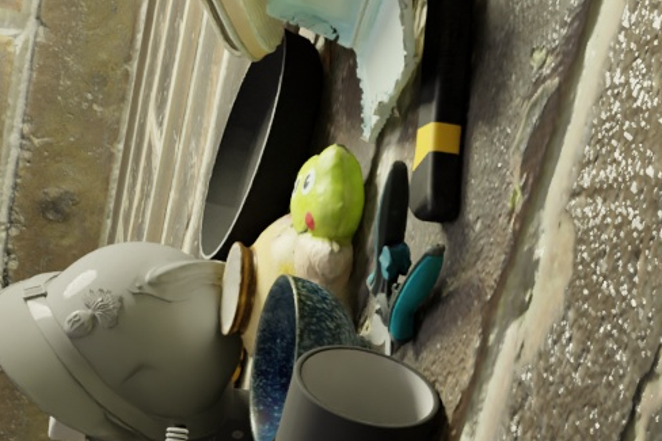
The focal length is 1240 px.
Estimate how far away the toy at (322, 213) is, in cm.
85.0
